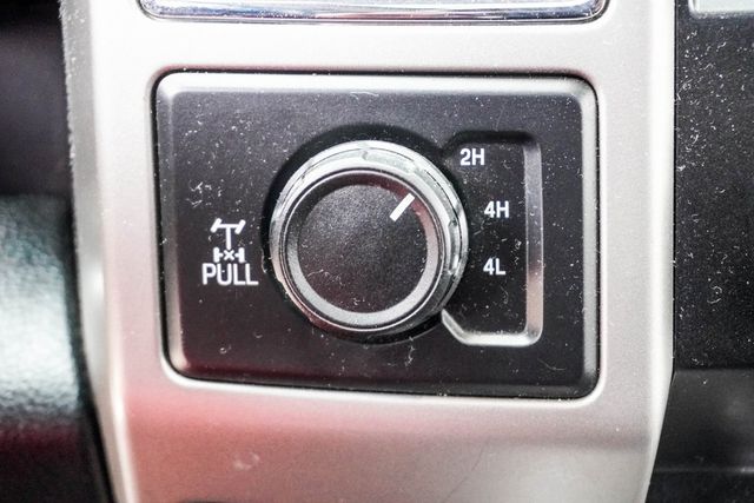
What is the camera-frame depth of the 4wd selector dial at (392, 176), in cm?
31.5
